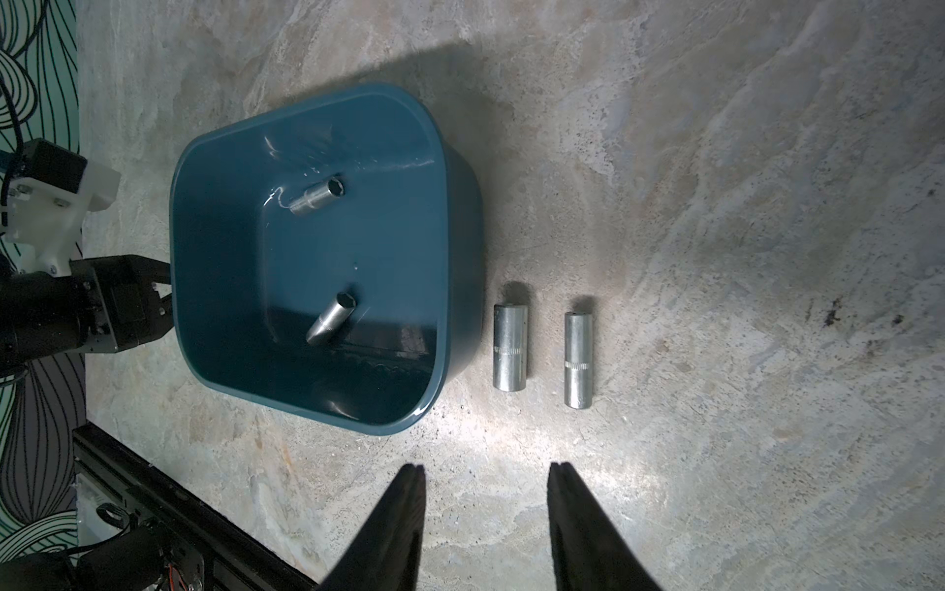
Give the distance from the end effector fingertips to the silver socket at (x=510, y=316). 9.7 cm
